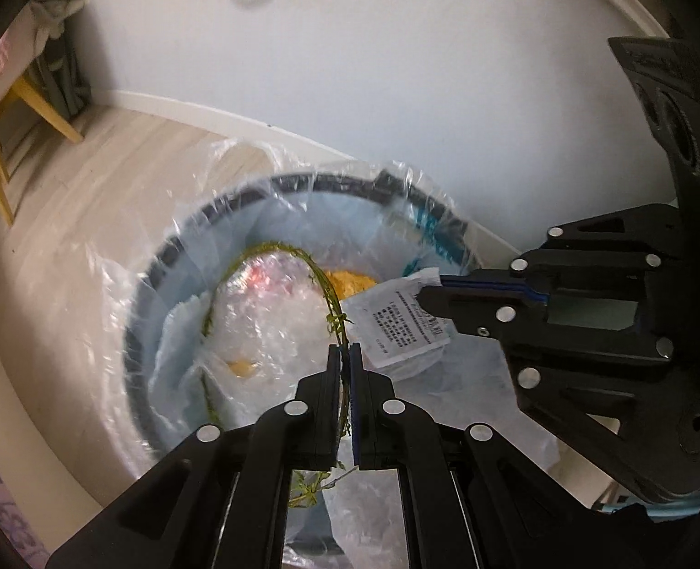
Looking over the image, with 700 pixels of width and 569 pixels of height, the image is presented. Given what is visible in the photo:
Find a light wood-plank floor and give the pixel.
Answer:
[86, 181]

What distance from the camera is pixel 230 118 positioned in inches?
21.20

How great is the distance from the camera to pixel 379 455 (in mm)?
65

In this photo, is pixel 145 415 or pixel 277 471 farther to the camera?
pixel 145 415

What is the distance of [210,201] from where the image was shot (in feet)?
0.553

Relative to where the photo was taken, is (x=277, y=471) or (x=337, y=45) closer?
(x=277, y=471)

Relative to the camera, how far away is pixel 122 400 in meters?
0.123

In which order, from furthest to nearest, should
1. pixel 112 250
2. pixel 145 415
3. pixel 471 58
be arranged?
1. pixel 112 250
2. pixel 471 58
3. pixel 145 415

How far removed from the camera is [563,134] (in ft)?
0.908

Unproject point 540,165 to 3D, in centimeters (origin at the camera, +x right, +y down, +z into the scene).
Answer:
(30.4, -18.8, 34.5)

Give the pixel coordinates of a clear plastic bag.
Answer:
[117,277]

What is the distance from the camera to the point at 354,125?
45.6 centimetres

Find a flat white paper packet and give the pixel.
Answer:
(399, 326)

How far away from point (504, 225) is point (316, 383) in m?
0.535

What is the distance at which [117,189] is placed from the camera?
1.648 ft

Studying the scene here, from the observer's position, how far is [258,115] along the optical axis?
1.674 ft

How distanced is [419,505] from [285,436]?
0.128 feet

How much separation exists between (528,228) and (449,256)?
39.8 centimetres

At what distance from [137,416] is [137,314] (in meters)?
0.065

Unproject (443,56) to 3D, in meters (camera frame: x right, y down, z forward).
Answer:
(0.129, -0.307, 0.273)
